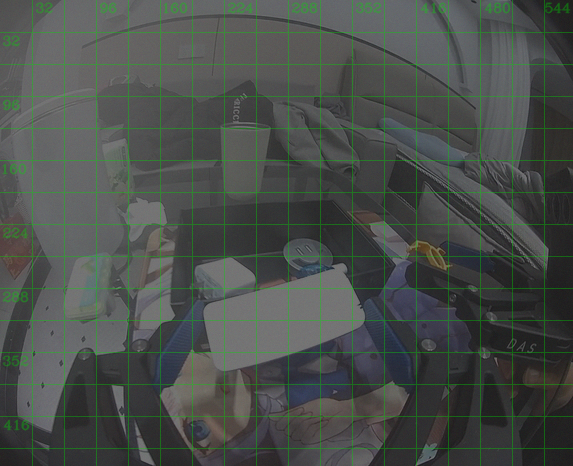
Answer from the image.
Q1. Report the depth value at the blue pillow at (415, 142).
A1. Its depth is about 1002 millimeters.

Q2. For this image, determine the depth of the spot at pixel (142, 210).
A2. Maybe 291 millimeters.

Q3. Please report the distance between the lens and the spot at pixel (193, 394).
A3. 130 millimeters or so.

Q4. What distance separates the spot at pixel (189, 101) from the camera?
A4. About 915 millimeters.

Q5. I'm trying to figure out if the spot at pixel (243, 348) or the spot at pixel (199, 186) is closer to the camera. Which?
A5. It looks like the spot at pixel (243, 348) is nearer.

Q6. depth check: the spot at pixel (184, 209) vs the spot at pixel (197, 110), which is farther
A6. The farther one is the spot at pixel (197, 110).

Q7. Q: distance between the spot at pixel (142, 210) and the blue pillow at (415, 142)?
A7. About 1300 millimeters, straight-line.

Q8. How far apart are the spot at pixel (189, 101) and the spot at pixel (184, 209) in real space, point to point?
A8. roughly 1067 millimeters

